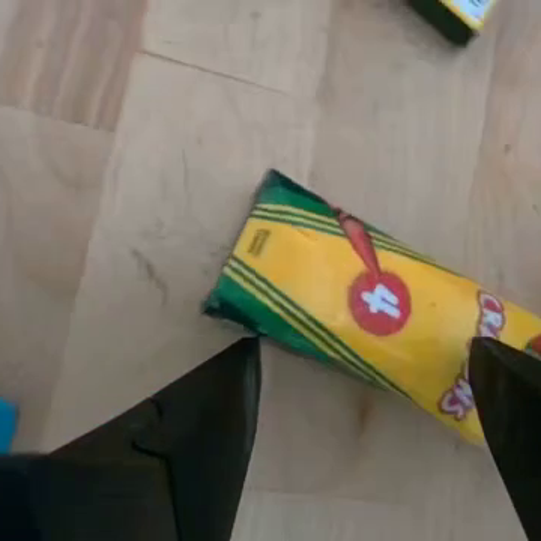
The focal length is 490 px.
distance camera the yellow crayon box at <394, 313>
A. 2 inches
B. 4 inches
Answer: B. 4 inches
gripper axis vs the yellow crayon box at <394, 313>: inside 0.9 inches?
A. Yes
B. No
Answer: A. Yes
